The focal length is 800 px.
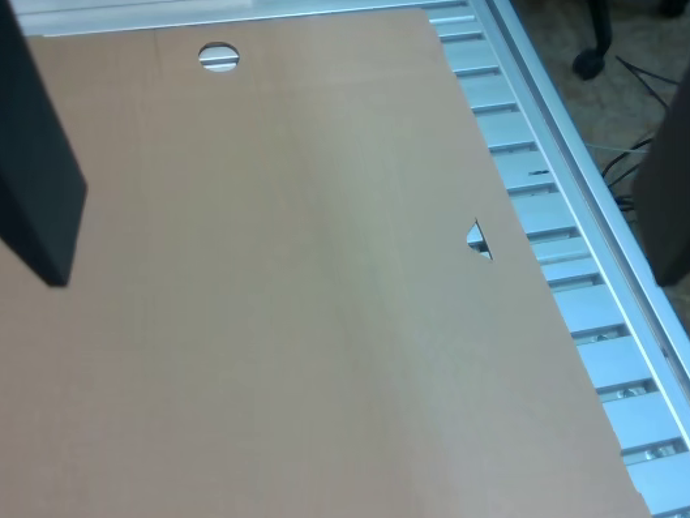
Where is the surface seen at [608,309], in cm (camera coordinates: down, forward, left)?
(3.4, 53.8, -17.4)

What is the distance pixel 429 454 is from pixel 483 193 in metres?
0.20

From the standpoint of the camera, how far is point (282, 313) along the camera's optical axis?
506mm

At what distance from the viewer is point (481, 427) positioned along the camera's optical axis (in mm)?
480

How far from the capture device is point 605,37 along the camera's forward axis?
180.9cm

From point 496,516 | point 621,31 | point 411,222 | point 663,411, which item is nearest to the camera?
point 496,516

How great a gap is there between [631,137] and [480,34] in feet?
3.85

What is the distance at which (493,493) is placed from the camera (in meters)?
0.46

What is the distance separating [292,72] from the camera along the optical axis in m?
0.62

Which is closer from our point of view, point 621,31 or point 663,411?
point 663,411

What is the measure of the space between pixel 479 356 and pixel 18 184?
1.425 ft

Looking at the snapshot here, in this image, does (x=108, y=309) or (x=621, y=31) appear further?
(x=621, y=31)

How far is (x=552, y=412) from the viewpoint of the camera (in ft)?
1.61

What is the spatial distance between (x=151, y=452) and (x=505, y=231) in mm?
278

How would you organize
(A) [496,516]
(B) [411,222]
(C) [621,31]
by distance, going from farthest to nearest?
(C) [621,31], (B) [411,222], (A) [496,516]

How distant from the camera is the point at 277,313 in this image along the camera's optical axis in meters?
0.51

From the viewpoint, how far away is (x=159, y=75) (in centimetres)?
60.7

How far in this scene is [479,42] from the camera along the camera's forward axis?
26.42 inches

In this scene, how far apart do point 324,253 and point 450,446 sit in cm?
15.1

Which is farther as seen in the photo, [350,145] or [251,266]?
[350,145]

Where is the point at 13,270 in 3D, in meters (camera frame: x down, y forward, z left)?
(0.007, 0.502, 0.206)

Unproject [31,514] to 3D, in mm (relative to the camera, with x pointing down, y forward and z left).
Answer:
(135, 423, 164)

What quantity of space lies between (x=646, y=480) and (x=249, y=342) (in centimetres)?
24.8
